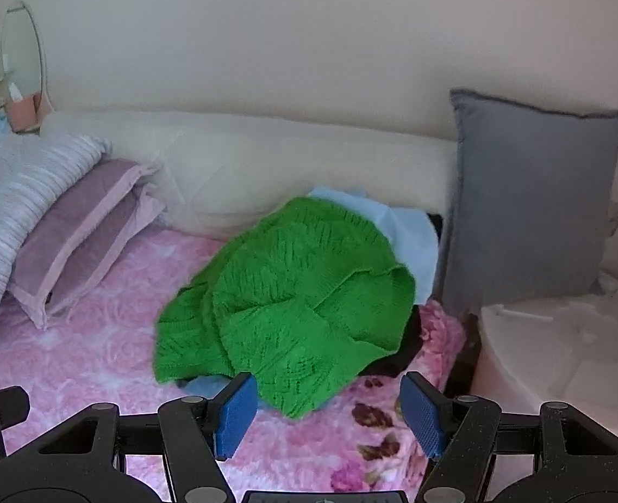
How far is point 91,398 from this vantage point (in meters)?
0.586

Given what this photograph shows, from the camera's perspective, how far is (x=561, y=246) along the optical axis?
2.173 feet

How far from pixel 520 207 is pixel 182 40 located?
92.2 cm

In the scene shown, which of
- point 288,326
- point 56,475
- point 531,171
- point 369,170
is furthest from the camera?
point 369,170

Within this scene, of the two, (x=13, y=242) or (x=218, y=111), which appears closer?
(x=13, y=242)

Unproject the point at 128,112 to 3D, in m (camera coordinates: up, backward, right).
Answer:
(0.398, -1.018, -0.510)

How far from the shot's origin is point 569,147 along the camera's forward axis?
1.967ft

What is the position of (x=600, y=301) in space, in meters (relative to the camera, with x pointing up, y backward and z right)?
(-0.095, -0.704, 0.628)

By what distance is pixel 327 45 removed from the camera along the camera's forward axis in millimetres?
828

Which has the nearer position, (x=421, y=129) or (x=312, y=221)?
(x=312, y=221)

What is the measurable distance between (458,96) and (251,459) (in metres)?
0.638

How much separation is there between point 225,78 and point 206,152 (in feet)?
0.769

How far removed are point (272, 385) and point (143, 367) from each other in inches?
10.50

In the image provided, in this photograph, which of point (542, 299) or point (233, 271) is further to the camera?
point (542, 299)

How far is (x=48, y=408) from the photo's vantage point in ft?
1.847

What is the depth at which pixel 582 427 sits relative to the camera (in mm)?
69

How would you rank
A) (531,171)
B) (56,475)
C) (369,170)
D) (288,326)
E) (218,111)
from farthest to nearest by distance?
(218,111) → (369,170) → (531,171) → (288,326) → (56,475)

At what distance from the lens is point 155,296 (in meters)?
0.793

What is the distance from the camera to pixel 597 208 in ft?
2.104

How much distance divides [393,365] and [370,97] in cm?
57.9

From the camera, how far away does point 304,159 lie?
802 millimetres

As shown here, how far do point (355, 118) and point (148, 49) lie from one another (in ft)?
2.119

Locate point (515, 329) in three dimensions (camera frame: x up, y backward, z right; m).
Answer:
(-0.135, -0.653, 0.373)
